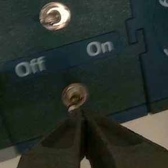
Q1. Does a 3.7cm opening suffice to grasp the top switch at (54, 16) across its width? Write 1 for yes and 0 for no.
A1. 1

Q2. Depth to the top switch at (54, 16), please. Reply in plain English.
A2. Maybe 14.9cm.

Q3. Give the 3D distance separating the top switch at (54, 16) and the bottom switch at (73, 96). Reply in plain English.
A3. Just about 5.3cm.

